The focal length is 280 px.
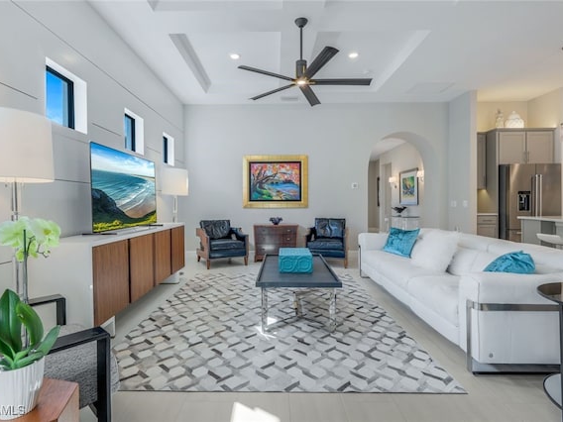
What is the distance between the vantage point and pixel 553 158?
5484mm

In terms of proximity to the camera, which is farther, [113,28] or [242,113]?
[242,113]

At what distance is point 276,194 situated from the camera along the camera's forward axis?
614 centimetres

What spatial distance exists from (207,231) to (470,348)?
174 inches

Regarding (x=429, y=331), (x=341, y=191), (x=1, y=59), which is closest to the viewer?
(x=1, y=59)

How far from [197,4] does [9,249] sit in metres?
2.83

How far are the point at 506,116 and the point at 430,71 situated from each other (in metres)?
2.76

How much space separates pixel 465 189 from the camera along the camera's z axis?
552cm

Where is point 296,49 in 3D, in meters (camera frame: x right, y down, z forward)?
(0.20, -2.22, 3.82)

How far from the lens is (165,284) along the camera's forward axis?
408cm

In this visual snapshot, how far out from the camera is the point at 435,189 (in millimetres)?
6226

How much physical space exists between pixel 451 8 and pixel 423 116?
3.35 meters

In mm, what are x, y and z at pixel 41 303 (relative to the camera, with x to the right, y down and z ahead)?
(-1522, 585, 1715)

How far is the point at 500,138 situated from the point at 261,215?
497cm

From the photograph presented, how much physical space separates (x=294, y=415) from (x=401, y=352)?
44.2 inches

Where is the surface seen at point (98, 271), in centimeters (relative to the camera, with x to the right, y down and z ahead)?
(-149, 49, 222)

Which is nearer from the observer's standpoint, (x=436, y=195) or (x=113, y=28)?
(x=113, y=28)

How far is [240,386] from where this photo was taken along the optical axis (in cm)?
183

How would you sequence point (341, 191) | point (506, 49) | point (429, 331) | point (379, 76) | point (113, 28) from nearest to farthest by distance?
point (429, 331) < point (113, 28) < point (506, 49) < point (379, 76) < point (341, 191)

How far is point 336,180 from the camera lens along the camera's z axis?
6192 mm

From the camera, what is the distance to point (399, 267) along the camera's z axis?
3143 mm

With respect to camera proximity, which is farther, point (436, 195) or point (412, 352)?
point (436, 195)

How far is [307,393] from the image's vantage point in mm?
1773
